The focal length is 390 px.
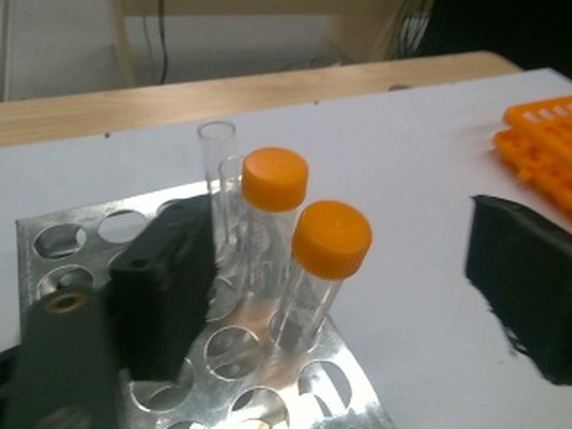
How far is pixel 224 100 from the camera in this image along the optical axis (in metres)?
0.418

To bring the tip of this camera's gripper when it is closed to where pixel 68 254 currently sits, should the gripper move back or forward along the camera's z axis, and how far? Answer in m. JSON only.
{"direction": "forward", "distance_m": 0.044}

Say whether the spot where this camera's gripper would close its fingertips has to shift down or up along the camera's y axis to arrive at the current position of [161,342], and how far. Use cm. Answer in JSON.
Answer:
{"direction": "down", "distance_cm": 2.2}

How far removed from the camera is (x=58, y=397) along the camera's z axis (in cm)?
4.9

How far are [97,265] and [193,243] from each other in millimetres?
88

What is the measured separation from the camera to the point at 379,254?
268mm

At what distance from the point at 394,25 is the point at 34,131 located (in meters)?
1.699

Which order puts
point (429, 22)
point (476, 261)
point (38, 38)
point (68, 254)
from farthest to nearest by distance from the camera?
1. point (38, 38)
2. point (429, 22)
3. point (68, 254)
4. point (476, 261)

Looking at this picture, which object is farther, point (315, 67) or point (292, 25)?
point (292, 25)

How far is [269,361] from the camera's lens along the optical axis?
0.134 meters

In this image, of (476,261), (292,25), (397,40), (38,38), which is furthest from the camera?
(292,25)

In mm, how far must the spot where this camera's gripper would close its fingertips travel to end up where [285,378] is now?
59

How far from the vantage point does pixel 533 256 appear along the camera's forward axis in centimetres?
7.6

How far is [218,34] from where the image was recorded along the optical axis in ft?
6.769

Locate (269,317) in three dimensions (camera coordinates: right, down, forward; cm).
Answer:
(-0.6, 3.8, 14.4)

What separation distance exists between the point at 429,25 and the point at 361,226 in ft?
4.963

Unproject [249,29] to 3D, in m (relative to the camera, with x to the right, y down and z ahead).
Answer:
(-0.202, -1.031, 2.166)

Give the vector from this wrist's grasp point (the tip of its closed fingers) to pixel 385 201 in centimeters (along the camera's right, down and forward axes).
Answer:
(6.5, -1.3, 19.6)

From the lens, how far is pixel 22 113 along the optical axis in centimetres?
36.2

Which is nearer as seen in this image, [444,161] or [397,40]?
[444,161]

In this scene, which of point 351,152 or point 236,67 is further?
point 236,67

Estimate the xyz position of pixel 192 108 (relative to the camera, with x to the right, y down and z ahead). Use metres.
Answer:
(-0.096, -0.109, 0.401)

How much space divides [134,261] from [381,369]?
17.9 centimetres

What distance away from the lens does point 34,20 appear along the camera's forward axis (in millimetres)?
2002

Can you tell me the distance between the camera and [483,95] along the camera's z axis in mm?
460

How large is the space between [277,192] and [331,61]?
204.9 cm

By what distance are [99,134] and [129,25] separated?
4.410ft
